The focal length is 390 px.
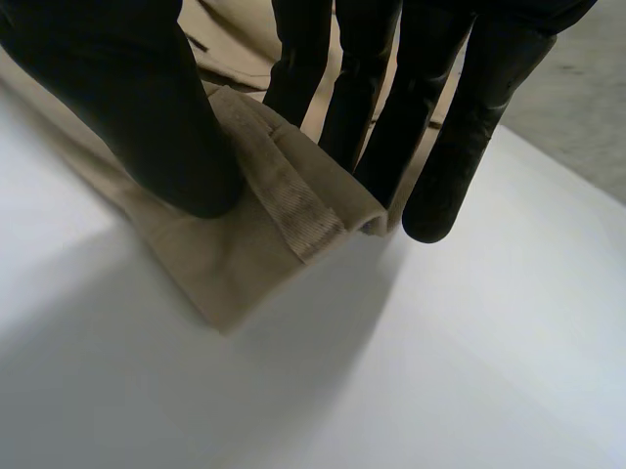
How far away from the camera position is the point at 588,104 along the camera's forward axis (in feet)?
1.797

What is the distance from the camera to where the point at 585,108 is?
552mm

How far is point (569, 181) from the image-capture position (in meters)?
0.570

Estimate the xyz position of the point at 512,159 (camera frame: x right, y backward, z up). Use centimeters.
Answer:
(28.8, -54.5, 10.2)

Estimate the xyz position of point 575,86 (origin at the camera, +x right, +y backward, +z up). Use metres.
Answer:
(0.381, -0.546, 0.207)

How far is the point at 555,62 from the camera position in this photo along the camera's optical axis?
0.543 meters

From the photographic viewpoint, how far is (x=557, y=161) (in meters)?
0.594

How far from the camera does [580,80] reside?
540 mm

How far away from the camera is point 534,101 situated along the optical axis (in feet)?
1.882

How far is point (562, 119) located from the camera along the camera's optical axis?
0.568 metres

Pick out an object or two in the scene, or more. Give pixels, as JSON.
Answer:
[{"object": "shorts", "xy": [245, 254]}]

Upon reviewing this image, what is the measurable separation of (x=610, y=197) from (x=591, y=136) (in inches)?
4.04
